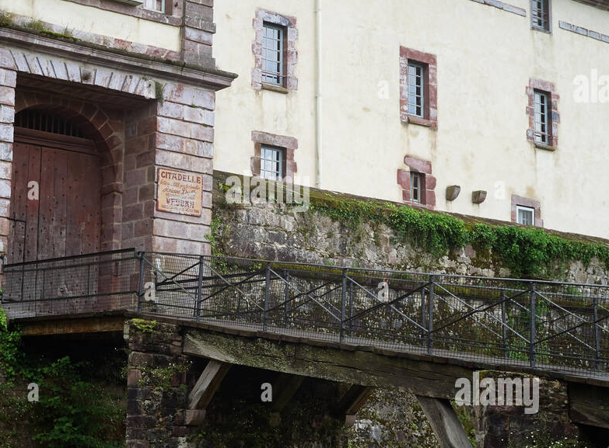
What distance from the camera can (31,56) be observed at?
17058 millimetres

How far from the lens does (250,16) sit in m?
22.3

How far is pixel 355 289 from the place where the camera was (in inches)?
639

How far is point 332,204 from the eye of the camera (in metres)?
20.3

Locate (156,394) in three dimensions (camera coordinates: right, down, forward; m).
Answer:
(-1.84, 2.12, 15.37)

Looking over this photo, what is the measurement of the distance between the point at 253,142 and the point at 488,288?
9.21 meters

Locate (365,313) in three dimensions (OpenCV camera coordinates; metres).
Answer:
(0.71, 1.04, 14.44)

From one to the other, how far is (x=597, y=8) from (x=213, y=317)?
16.0 m

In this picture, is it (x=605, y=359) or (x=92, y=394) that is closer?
(x=605, y=359)

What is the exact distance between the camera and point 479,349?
47.8 ft

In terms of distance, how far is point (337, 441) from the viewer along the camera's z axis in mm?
17513

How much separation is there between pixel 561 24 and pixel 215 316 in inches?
579

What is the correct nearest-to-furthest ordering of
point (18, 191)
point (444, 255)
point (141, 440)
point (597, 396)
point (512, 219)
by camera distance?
point (597, 396), point (141, 440), point (18, 191), point (444, 255), point (512, 219)

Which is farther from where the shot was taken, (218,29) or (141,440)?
(218,29)

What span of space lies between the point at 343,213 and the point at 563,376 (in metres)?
8.86

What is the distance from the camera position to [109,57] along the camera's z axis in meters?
17.6

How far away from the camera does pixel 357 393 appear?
17.4 m

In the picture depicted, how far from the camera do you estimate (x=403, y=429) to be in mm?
19718

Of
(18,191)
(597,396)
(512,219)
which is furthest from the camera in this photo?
(512,219)

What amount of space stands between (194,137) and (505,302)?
6915 mm

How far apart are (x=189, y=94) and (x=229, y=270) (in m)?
2.75

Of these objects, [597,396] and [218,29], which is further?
[218,29]

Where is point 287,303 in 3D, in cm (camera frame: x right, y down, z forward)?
(-22, 100, 1555)
